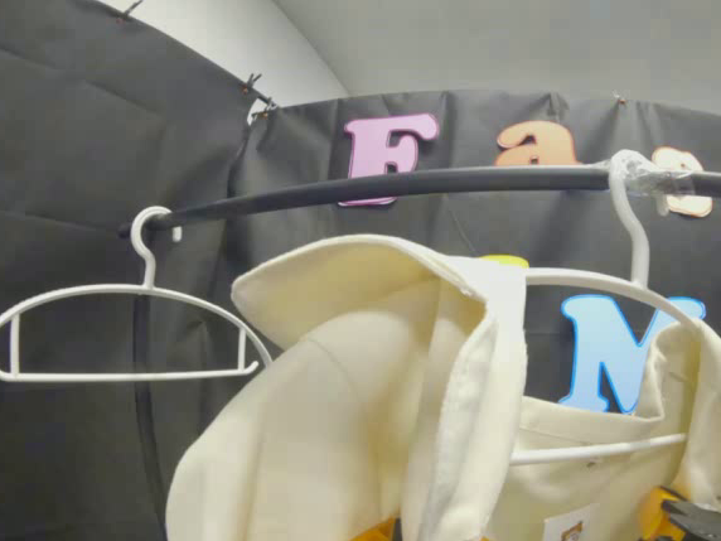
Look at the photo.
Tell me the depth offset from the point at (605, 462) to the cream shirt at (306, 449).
-0.038 metres

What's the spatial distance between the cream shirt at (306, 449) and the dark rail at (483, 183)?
0.195 metres

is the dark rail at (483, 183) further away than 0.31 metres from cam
no

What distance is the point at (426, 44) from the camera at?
2.154 metres

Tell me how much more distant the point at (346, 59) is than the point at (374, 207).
1.360 metres

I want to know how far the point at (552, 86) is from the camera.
2.220 metres

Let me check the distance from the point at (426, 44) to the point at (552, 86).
0.879 metres

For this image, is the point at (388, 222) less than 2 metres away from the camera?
yes

